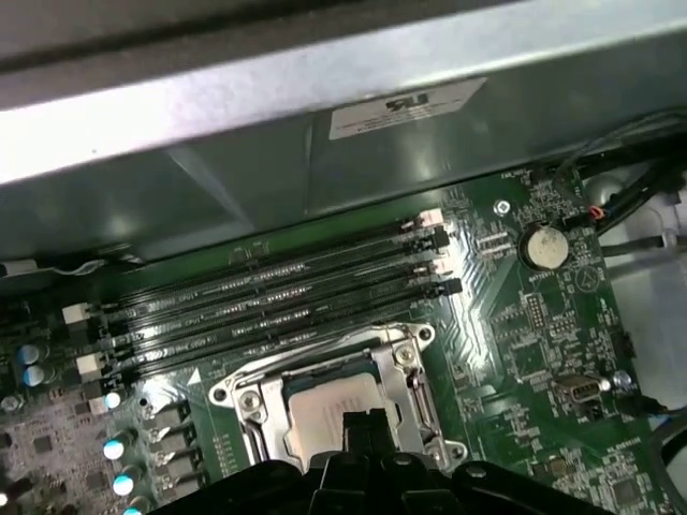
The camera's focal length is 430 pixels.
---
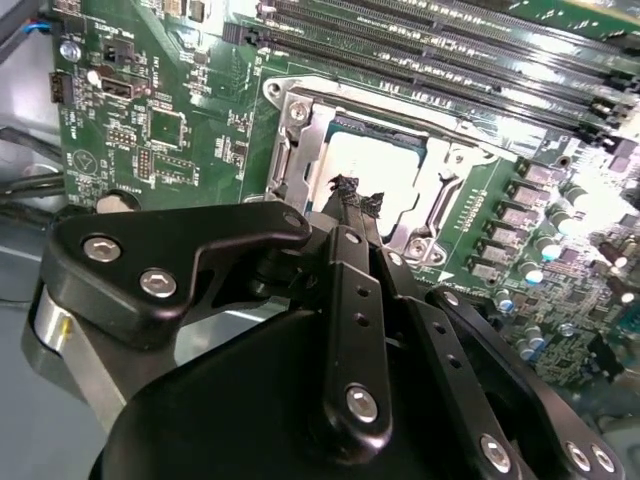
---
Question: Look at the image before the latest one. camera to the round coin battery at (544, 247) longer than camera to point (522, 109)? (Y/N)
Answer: Y.

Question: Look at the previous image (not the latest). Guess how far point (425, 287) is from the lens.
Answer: 189 mm.

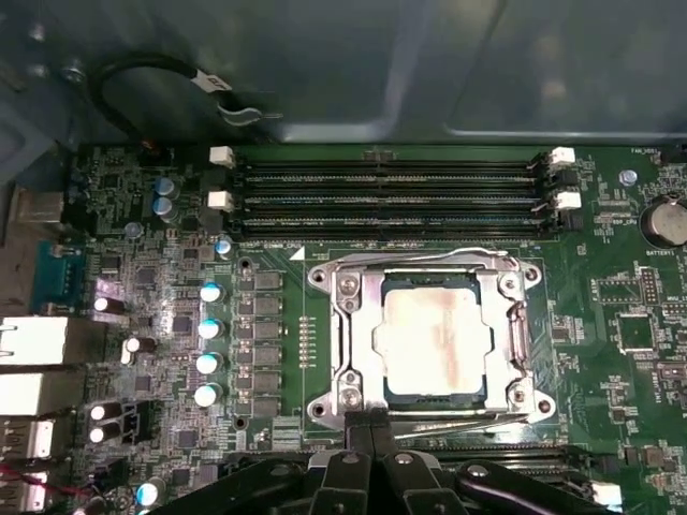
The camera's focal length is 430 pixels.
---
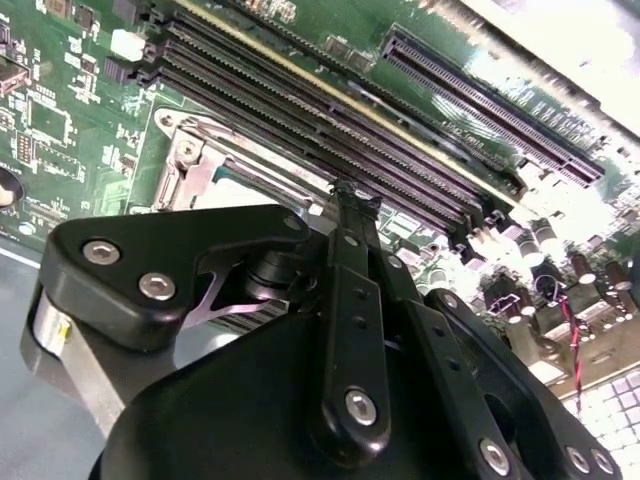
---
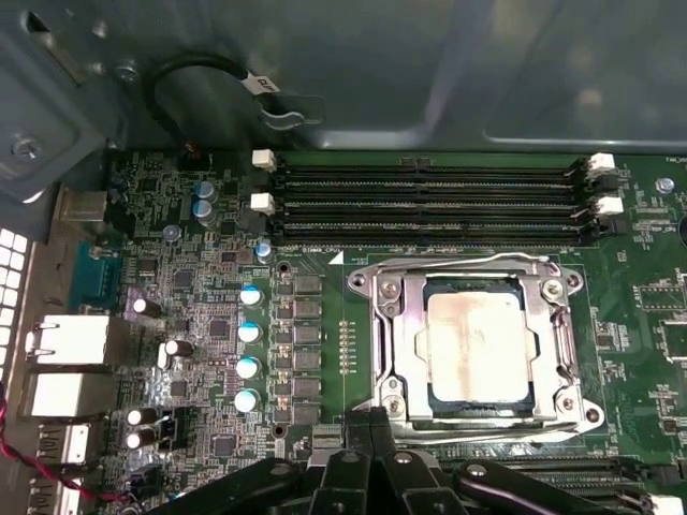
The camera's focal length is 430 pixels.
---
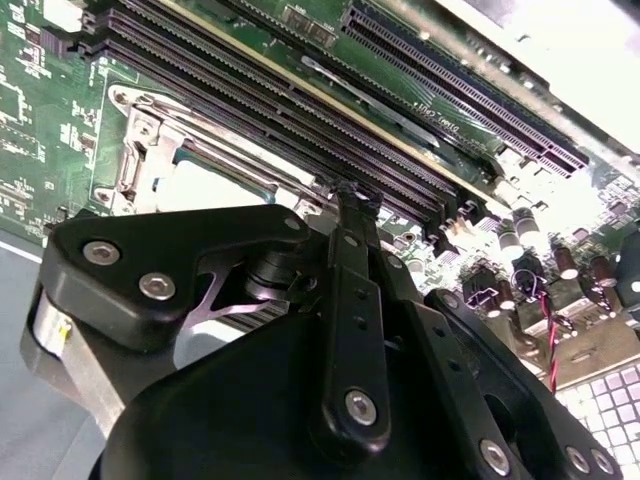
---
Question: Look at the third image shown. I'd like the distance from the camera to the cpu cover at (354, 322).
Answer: 177 mm.

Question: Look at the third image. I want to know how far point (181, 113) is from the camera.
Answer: 175 mm.

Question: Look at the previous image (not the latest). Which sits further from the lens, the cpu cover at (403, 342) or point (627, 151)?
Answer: Point (627, 151).

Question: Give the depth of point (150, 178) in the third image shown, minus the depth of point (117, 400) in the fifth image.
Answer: 26 mm.

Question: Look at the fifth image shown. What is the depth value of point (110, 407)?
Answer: 161 mm.

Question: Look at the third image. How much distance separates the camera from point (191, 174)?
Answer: 194 mm.

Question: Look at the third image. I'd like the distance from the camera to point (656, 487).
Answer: 173 mm.

